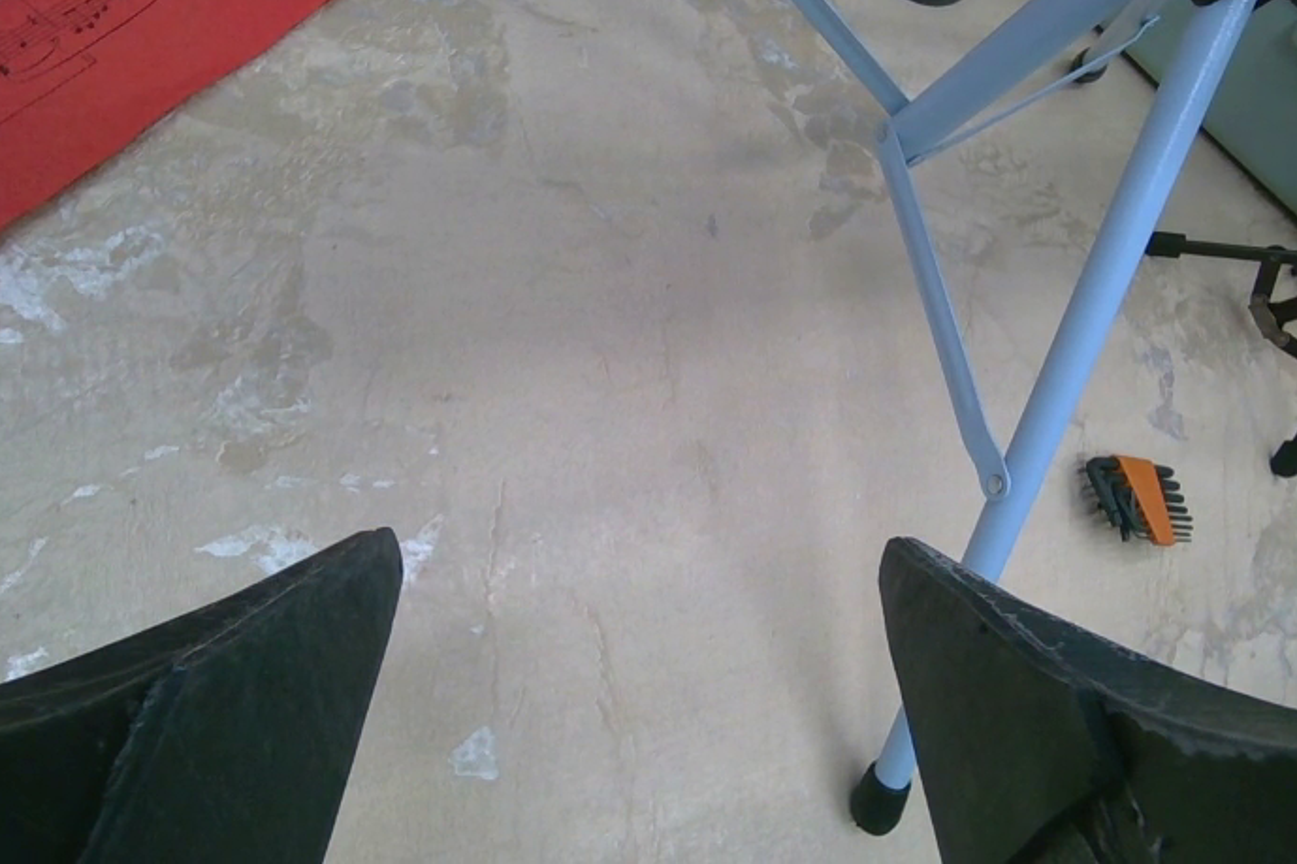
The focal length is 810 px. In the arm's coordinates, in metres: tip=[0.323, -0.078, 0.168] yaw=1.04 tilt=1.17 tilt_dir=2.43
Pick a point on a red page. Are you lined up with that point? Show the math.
Red page: pixel (38, 55)
Spot straight below the gripper: (480, 605)
Offset right in the image: about -0.159 m
Offset up in the image: about 0.171 m
Image right, in the arm's axes = (cos(yaw), sin(yaw)) = (cos(1.04), sin(1.04)) = (0.506, 0.862)
Image up, in the arm's axes = (-sin(yaw), cos(yaw)) = (-0.862, 0.506)
Move = offset right * image right + offset up * image up = -0.159 * (0.506, 0.862) + 0.171 * (-0.862, 0.506) = (-0.228, -0.051) m
Goal = tip + move = (0.323, -0.078) + (-0.228, -0.051) = (0.095, -0.129) m
Distance to move = sqrt((-0.228)^2 + (-0.051)^2) = 0.234 m
Lined up (within 0.02 m)? 0.234 >= 0.02, so no
